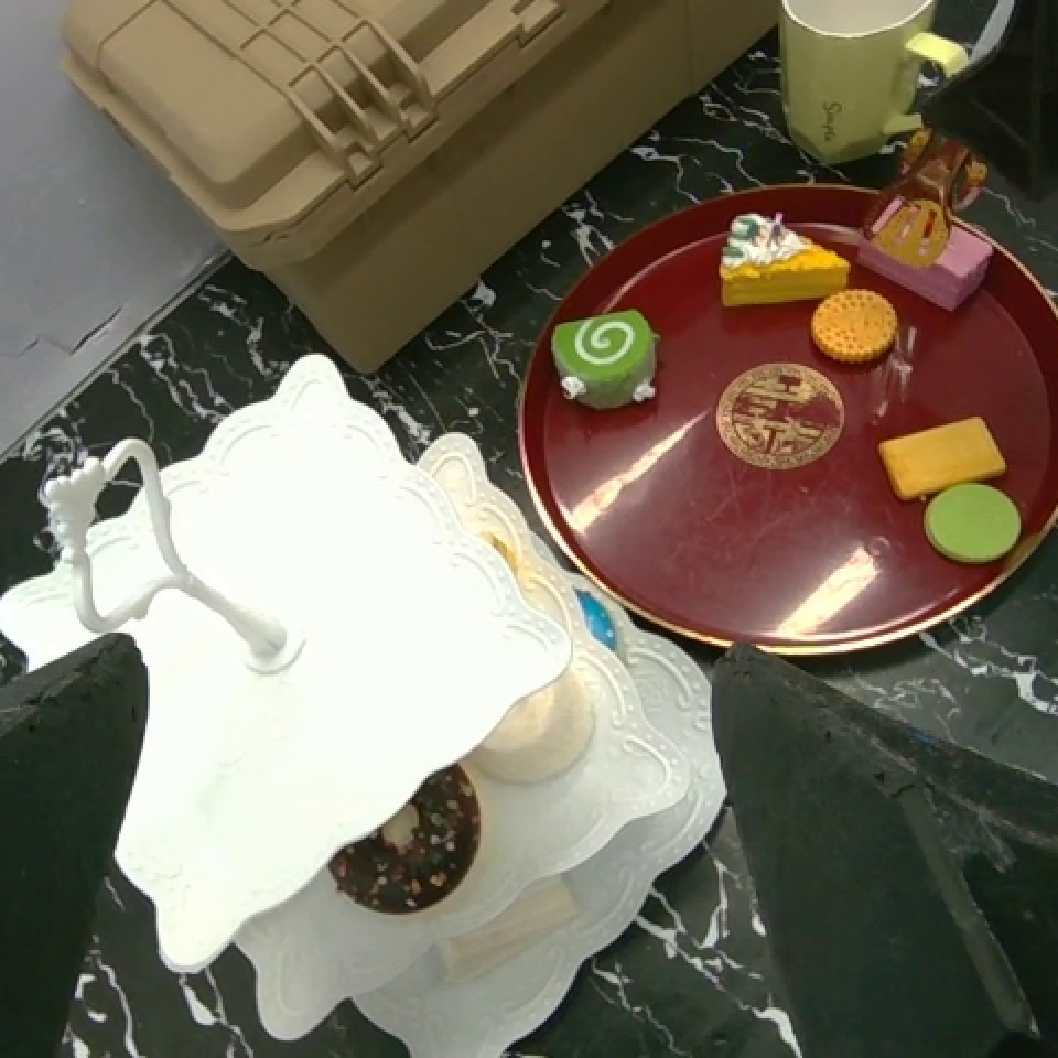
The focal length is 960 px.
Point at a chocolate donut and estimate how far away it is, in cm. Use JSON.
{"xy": [397, 871], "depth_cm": 36.1}
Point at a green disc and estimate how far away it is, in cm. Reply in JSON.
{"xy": [975, 523], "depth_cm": 49.6}
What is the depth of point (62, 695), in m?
0.116
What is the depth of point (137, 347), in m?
0.731
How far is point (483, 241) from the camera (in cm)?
62.5
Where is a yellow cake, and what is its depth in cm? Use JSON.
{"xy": [779, 270], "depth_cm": 56.1}
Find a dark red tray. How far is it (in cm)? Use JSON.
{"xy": [779, 560], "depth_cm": 52.4}
